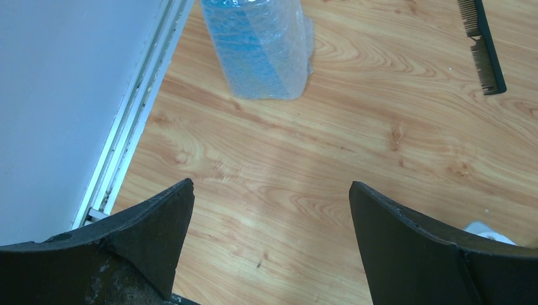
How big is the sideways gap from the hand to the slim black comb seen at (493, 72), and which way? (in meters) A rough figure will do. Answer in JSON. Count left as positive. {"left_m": -0.28}
